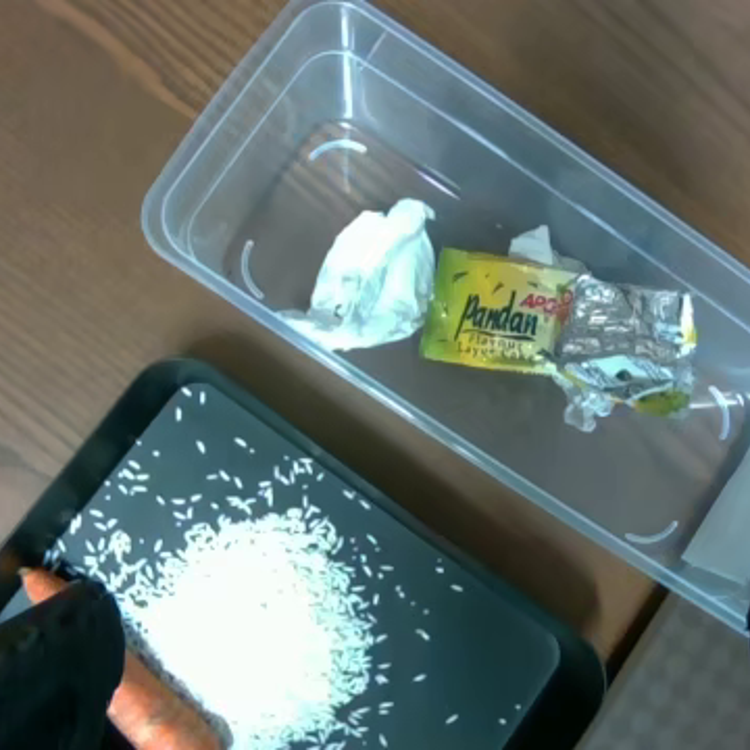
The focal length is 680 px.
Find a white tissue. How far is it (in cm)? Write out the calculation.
Pixel: (373, 280)
Opposite edges: (332, 246), (424, 314)
Size in pixels = sqrt((424 - 332)^2 + (314 - 246)^2) = 114 px
Actual size ≈ 5.6 cm
Depth = focal length * actual size / size in pixels = 680 * 5.6 / 114 = 33.4 cm
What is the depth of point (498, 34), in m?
0.388
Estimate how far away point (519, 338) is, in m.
0.328
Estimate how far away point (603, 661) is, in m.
0.369
